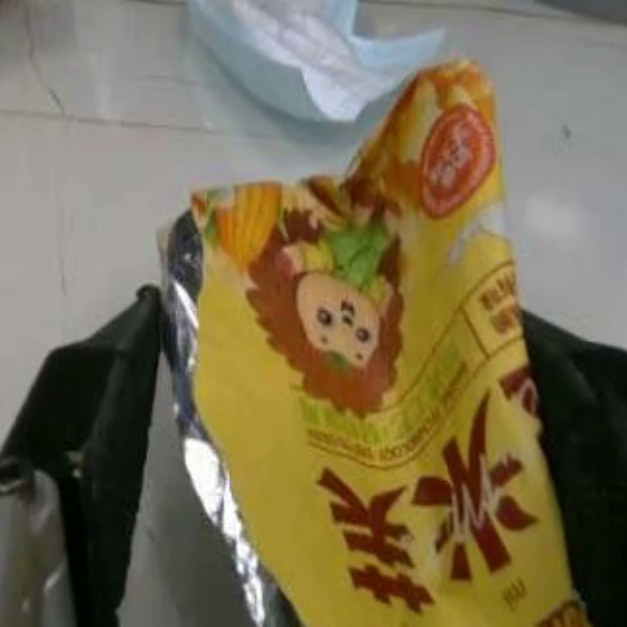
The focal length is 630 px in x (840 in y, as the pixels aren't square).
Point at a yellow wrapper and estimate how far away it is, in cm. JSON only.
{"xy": [367, 394], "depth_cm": 10.5}
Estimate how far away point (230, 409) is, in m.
0.102
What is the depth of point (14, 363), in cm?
14.5
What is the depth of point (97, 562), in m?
0.083
